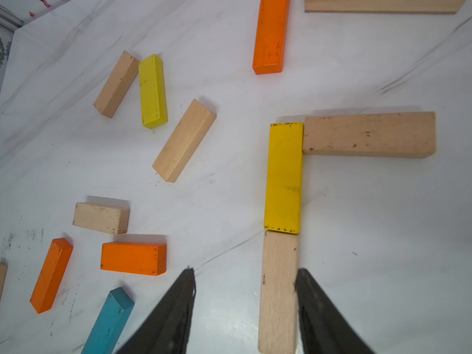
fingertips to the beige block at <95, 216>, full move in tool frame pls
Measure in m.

0.190 m left; 0.076 m down; 0.137 m forward.

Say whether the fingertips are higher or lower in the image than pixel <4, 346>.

Higher.

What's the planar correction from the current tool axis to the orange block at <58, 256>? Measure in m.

0.253 m left; 0.131 m down.

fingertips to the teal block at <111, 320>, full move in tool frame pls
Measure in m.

0.146 m left; 0.147 m down; 0.062 m forward.

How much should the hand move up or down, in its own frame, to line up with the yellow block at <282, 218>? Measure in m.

0.020 m down.

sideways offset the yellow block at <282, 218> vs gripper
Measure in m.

0.032 m right.

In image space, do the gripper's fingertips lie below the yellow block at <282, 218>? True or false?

True.

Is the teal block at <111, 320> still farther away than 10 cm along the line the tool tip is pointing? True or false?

False.

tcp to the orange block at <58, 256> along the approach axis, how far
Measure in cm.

12.7 cm.

